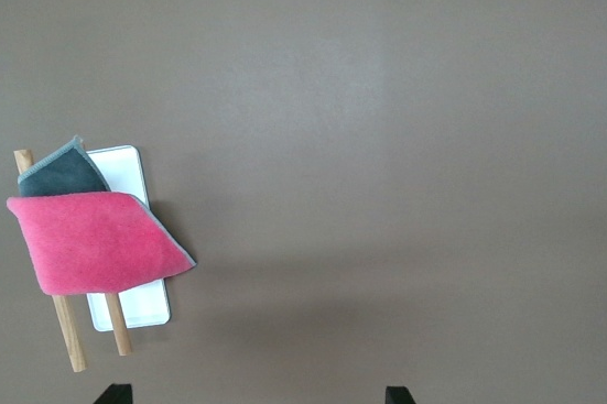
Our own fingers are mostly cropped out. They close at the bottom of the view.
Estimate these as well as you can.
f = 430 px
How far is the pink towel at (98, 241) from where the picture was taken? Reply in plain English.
Close to 45.0 cm.
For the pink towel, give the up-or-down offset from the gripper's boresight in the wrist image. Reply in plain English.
Nudge it 2.7 cm up.
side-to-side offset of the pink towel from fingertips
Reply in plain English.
For the pink towel: 19.1 cm left.
